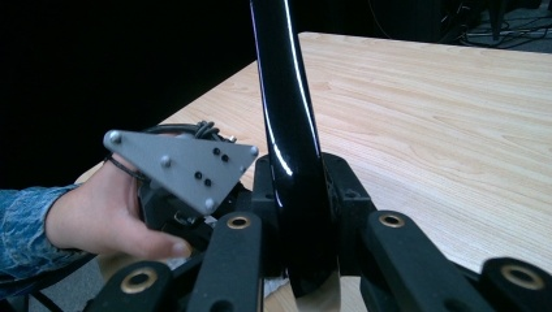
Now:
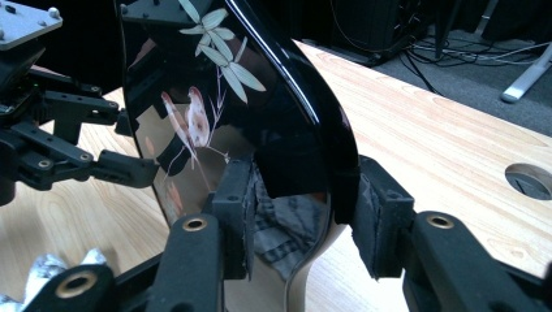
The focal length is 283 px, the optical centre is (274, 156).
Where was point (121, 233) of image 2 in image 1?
hidden
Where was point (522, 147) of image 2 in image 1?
out of view
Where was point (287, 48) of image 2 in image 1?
moved
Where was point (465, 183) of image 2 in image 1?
[521, 111]
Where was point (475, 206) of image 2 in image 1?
[534, 126]
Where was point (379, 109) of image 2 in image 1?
[426, 70]
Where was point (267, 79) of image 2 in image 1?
moved
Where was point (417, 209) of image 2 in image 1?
[473, 137]
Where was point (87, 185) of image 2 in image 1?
hidden
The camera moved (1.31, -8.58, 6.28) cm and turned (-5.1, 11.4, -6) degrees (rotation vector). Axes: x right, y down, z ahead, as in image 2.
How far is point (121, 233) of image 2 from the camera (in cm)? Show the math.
Same point in image 1: hidden, so can't triangulate
Depth ≈ 29.5 cm
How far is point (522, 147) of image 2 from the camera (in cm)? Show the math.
Same point in image 1: out of view, so can't triangulate
Depth ≈ 33.1 cm
